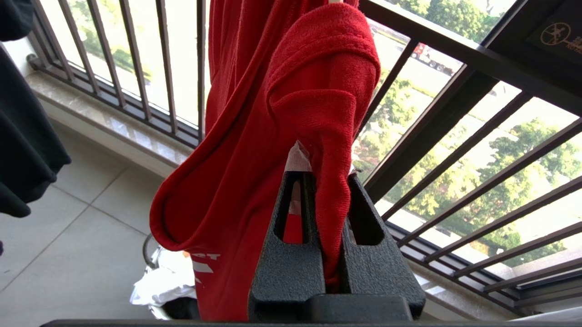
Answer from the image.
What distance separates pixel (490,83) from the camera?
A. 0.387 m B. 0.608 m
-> B
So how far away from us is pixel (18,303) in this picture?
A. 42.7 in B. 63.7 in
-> A
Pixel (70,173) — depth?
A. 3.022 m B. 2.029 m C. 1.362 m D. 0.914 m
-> C
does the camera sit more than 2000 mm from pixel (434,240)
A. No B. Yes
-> A
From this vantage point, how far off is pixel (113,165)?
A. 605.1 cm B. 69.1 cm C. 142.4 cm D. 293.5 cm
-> C
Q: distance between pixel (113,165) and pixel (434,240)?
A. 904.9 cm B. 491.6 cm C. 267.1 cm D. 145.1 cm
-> D
